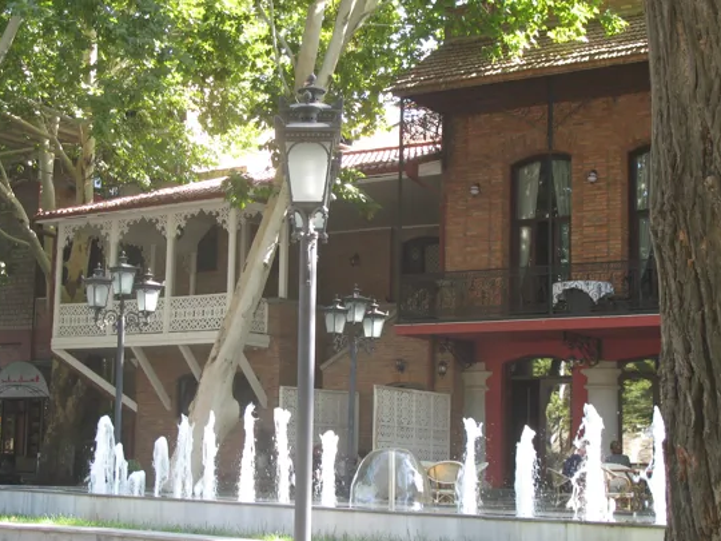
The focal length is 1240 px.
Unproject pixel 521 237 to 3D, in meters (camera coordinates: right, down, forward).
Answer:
(2.92, -0.61, 22.51)

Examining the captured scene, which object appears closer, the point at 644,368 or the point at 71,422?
the point at 644,368

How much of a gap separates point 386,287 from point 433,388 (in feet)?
13.4

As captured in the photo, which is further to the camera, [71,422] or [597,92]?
[71,422]

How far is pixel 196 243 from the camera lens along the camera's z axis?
2761cm

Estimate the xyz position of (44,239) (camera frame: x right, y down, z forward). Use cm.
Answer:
(-843, -82, 3279)

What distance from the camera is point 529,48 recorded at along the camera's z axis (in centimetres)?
2182

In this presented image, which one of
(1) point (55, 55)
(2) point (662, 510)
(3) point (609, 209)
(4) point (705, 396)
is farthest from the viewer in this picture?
(1) point (55, 55)

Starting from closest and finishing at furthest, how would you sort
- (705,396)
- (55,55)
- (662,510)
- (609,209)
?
(705,396) < (662,510) < (609,209) < (55,55)

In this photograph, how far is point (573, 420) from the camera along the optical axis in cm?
2162

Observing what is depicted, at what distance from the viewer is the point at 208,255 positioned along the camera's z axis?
2826 centimetres

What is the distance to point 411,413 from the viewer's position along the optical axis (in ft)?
72.8

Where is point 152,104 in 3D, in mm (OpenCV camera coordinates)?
(-4354, -3472, 25814)

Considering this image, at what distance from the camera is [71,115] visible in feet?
88.8

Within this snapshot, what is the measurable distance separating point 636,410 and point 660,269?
17763 millimetres

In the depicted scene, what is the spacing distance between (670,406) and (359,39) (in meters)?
20.0

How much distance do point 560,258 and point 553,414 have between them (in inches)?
112

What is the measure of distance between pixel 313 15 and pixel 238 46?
1.84 meters

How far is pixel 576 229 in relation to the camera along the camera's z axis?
21418 millimetres

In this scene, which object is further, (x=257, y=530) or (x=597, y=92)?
(x=597, y=92)

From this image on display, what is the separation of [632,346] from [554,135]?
394cm

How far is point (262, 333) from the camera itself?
80.4 ft

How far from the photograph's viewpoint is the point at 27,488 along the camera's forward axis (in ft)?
56.7
